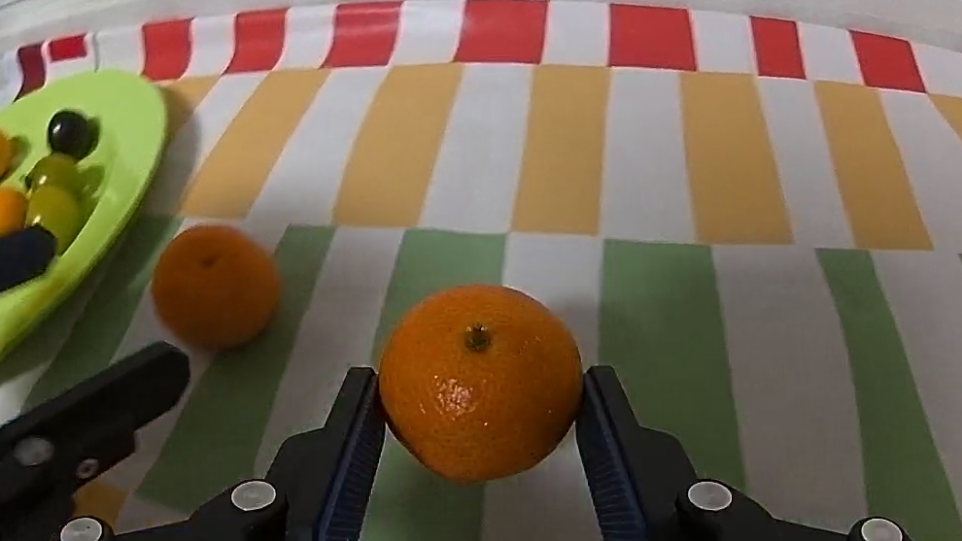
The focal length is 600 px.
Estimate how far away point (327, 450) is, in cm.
8.6
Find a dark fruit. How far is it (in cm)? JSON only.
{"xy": [69, 135], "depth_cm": 25.0}
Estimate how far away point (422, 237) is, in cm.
20.9
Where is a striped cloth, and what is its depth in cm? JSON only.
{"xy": [868, 266], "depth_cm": 18.0}
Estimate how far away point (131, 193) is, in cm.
21.4
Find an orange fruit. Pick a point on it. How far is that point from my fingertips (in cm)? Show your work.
Where the fingertips would meet: pixel (485, 387), depth ≈ 12.9 cm
Orange fruit: pixel (479, 371), depth ≈ 9.9 cm
Ahead = object depth - fingertip depth = 9.9 - 12.9 = -3.0 cm
Right of the fingertips ≈ -0.1 cm
Down from the fingertips ≈ -1.2 cm
Total distance = sqrt(ahead^2 + right^2 + down^2) = sqrt((-3.0)^2 + (-0.1)^2 + (-1.2)^2) = 3.2 cm
